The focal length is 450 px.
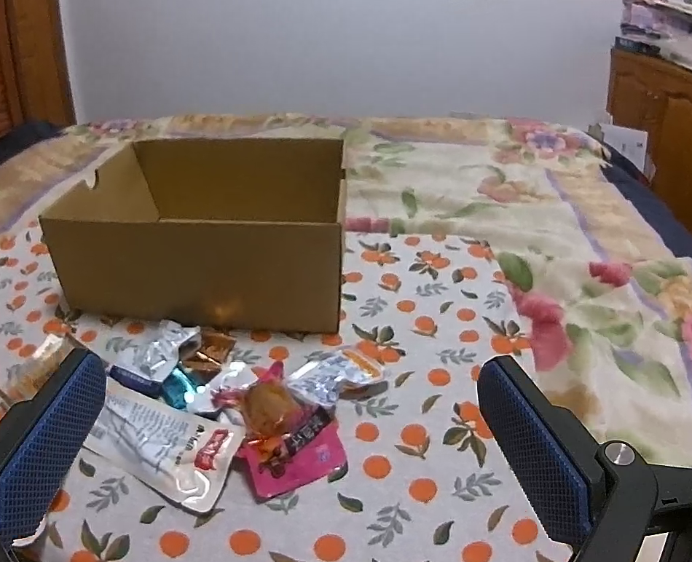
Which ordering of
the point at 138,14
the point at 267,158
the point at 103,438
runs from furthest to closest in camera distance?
1. the point at 138,14
2. the point at 267,158
3. the point at 103,438

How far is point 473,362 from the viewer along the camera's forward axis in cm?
41.6

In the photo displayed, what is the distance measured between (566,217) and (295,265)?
1.806 feet

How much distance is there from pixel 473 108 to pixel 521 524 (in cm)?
185.6

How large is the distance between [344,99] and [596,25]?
1236mm

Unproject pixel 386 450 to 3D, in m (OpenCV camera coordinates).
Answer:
(0.034, 0.135, 0.338)

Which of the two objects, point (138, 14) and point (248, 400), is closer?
point (248, 400)

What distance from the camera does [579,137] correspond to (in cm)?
101.7

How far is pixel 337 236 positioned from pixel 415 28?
5.362 feet

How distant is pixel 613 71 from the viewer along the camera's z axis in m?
1.611

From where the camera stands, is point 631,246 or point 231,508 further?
point 631,246

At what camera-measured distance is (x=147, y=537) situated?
0.257 metres

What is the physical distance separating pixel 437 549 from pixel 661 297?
0.471m

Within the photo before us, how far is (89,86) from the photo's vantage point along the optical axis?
1.779 m

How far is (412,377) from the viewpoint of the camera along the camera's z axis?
403 millimetres

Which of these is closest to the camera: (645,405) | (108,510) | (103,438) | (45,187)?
(108,510)

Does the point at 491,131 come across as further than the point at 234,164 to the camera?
Yes

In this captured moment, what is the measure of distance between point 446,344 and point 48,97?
2068 mm

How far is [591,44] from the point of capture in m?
1.589

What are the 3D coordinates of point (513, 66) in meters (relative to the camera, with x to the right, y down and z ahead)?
(0.757, -0.900, 1.697)

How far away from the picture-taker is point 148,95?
182.0 cm

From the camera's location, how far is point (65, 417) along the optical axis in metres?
0.083

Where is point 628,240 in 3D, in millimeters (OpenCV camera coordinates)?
(489, -52, 658)
